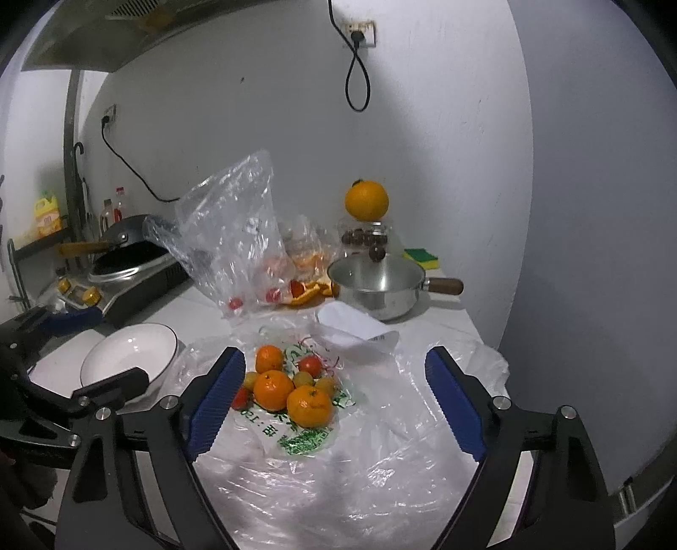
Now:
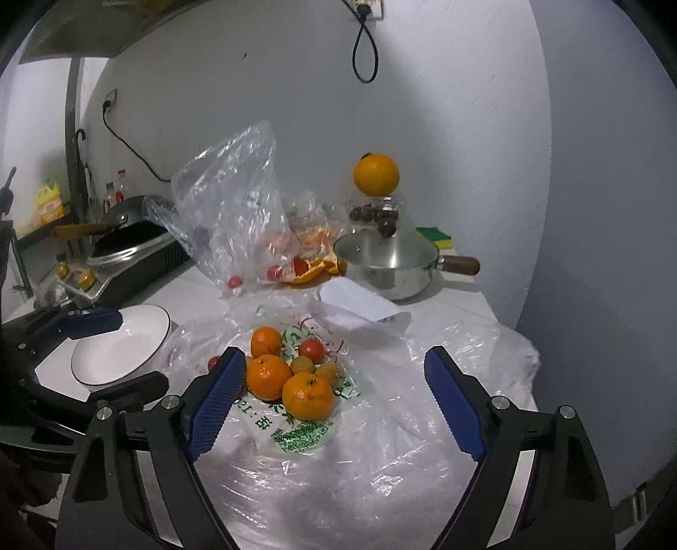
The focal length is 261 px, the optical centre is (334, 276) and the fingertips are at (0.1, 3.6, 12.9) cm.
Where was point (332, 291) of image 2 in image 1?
[329, 313]
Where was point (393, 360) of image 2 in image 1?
[384, 373]
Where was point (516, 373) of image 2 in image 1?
[489, 382]
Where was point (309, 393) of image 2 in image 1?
[311, 402]
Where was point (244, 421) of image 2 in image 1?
[252, 429]
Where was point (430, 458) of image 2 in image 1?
[417, 453]
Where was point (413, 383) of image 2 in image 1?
[401, 392]
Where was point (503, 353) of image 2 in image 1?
[477, 365]
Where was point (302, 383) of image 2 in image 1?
[304, 394]
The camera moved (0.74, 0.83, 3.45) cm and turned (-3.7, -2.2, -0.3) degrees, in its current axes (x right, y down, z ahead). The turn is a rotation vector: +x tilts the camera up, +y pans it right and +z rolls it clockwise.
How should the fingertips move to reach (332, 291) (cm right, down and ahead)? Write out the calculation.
In image 1: (329, 313)
Lens distortion: small
Corrected for the turn = (329, 313) rotated by (3.7, 2.2, 0.3) degrees = (339, 296)
Shift in x = 339 - 332 = 7 px, too small to triangulate
Estimated depth ≈ 26.1 cm
Right of the camera = (x - centre x) × depth / focal length = (332 - 334) × 26.1 / 261 = -0.2 cm
Down from the camera = (y - centre y) × depth / focal length = (291 - 276) × 26.1 / 261 = 1.5 cm
From the fingertips = (right, down, depth) - fingertips = (-0.2, 1.5, 26.1) - (0.1, 3.6, 12.9) = (-0.3, -2.1, 13.2) cm
Between the fingers? no
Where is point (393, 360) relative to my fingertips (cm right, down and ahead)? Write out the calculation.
In image 1: (384, 373)
Lens distortion: small
Corrected for the turn = (384, 373) rotated by (3.7, 2.2, 0.3) degrees = (393, 355)
Shift in y = 355 - 360 = -5 px, too small to triangulate
Estimated depth ≈ 20.7 cm
Right of the camera ≈ 4.9 cm
Down from the camera ≈ 7.0 cm
From the fingertips = (right, down, depth) - fingertips = (4.9, 7.0, 20.7) - (0.1, 3.6, 12.9) = (4.8, 3.4, 7.8) cm
Between the fingers? no
